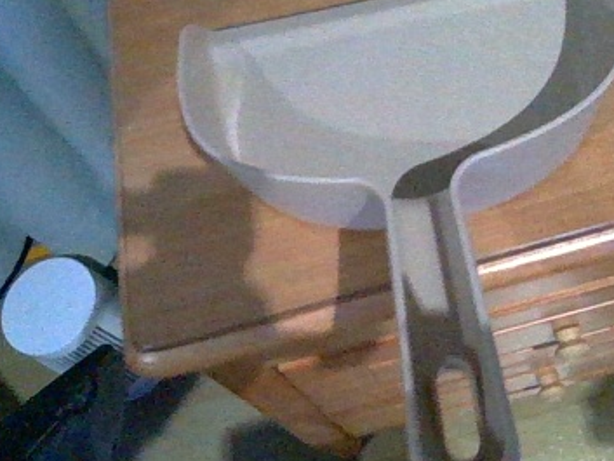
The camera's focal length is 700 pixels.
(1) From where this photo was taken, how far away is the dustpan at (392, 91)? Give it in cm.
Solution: 37.8 centimeters.
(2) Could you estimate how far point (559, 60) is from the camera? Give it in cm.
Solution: 36.1 centimeters.
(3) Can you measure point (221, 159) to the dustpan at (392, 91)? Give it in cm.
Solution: 11.3 centimeters.
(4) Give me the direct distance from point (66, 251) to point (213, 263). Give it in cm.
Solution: 55.4 centimeters.
